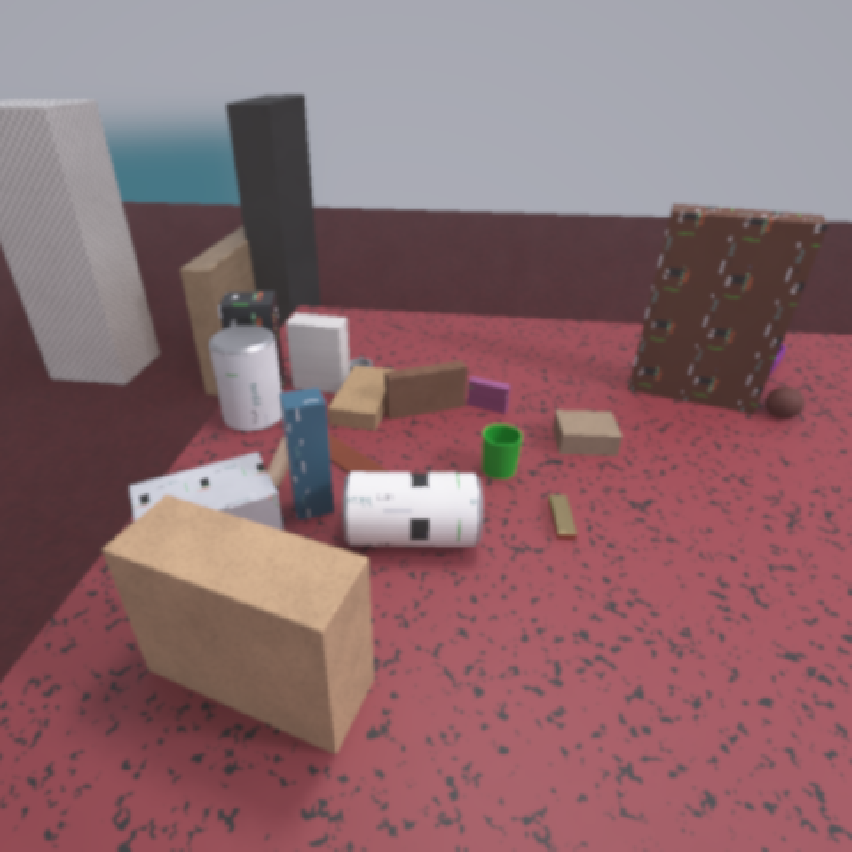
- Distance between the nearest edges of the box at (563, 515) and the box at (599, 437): 8 cm
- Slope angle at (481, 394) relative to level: 89°
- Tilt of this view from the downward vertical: 57°
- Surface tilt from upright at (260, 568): 90°
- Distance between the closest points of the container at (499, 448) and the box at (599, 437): 6 cm
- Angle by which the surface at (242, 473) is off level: 0°
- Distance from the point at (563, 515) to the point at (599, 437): 13 cm
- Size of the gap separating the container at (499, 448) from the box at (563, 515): 5 cm
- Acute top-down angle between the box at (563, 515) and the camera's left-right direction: 89°
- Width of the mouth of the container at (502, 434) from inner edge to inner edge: 4 cm
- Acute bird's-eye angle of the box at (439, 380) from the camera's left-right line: 20°
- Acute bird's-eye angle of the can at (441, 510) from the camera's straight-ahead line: 88°
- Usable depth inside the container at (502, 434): 4 cm
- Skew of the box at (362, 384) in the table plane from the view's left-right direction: 80°
